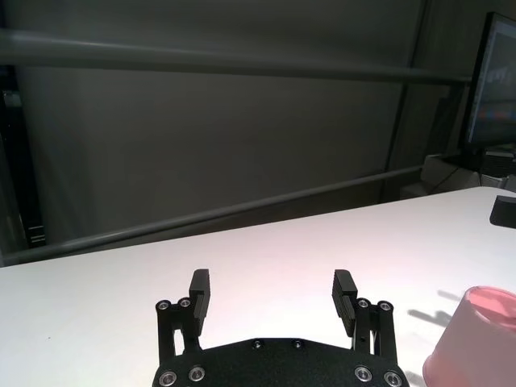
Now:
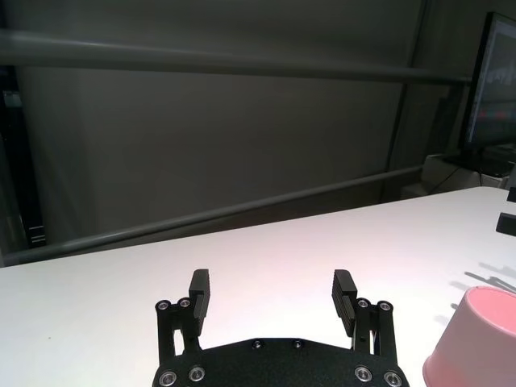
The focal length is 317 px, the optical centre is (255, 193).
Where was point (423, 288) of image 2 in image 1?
[423, 288]
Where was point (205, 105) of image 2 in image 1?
[205, 105]
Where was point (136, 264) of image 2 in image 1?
[136, 263]
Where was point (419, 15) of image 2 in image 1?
[419, 15]
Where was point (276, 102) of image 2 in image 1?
[275, 102]
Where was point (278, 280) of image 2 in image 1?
[278, 280]
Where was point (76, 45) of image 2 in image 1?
[76, 44]
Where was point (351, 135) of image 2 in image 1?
[350, 135]
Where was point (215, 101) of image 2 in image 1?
[215, 101]
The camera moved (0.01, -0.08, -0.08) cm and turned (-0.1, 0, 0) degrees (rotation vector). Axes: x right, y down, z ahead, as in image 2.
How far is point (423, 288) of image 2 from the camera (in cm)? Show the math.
Same point in image 1: (423, 288)
Lens distortion: small
Corrected for the turn = (423, 288) rotated by (0.1, 0, 0) degrees = (423, 287)
Parallax in y = 287 - 288 = -1 px, too small to triangulate
Estimated depth ≈ 36.9 cm
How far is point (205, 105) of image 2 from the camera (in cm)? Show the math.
Same point in image 1: (205, 105)
Lens distortion: small
Corrected for the turn = (205, 105) rotated by (0.1, 0, 0) degrees = (205, 104)
Parallax in y = 104 - 105 = -1 px, too small to triangulate
Estimated depth ≈ 86.3 cm
